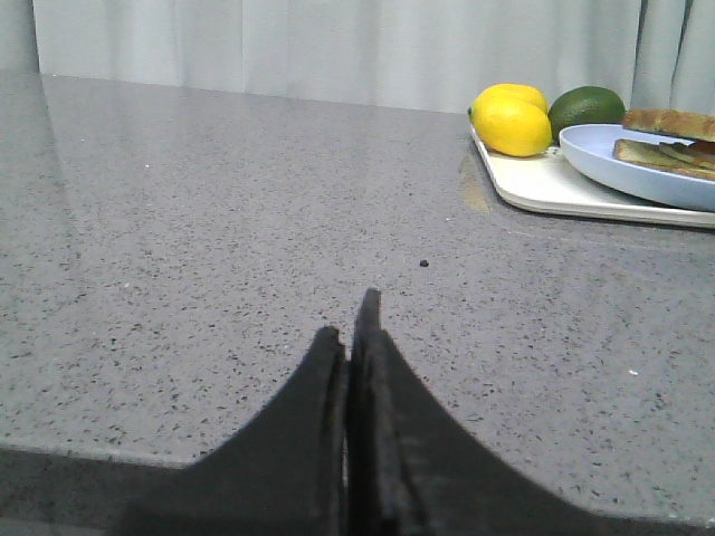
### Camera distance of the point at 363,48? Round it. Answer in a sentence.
Looking through the camera, the point at 363,48 is about 72cm away.

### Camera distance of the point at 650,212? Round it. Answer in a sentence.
Looking through the camera, the point at 650,212 is about 41cm away.

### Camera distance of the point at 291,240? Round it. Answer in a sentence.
Looking through the camera, the point at 291,240 is about 35cm away.

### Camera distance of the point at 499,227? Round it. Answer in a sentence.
Looking through the camera, the point at 499,227 is about 39cm away.

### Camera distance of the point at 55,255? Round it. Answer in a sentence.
Looking through the camera, the point at 55,255 is about 31cm away.

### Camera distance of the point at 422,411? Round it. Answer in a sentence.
Looking through the camera, the point at 422,411 is about 8cm away.

